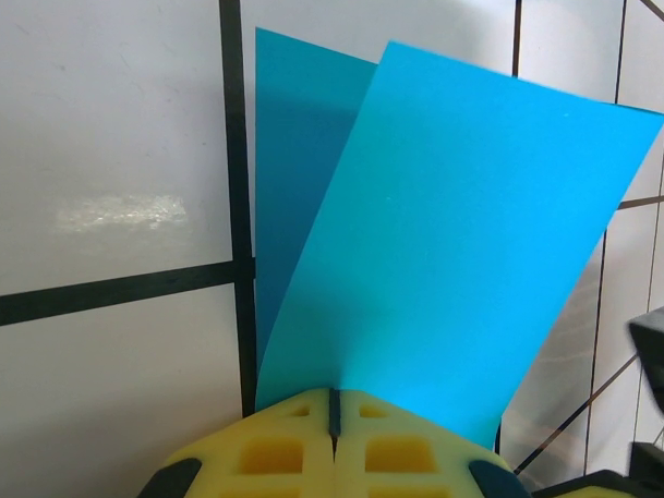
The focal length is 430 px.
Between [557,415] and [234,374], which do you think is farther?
[557,415]

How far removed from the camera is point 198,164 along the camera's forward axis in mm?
71

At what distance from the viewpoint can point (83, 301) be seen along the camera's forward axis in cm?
6.2

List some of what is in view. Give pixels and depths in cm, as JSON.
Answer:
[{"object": "white tiles", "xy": [118, 214], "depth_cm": 6.4}]

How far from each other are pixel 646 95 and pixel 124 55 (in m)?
0.266

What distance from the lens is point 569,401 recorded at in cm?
20.4

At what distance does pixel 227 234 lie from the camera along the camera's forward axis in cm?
7.6

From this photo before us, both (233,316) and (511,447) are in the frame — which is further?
(511,447)

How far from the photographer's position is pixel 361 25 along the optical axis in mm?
92

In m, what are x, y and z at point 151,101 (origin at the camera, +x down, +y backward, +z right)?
(-0.022, -0.065, -0.027)

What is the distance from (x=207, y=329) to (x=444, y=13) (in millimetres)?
96

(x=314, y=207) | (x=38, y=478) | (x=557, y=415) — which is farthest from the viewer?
(x=557, y=415)

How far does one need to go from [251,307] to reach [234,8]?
52 mm

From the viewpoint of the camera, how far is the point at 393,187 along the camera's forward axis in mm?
81

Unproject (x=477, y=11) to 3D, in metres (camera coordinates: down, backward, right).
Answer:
(-0.066, -0.119, 0.040)

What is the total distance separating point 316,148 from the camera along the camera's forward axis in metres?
0.087

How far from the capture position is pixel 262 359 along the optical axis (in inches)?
3.31

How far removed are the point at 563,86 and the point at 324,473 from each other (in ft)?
0.534
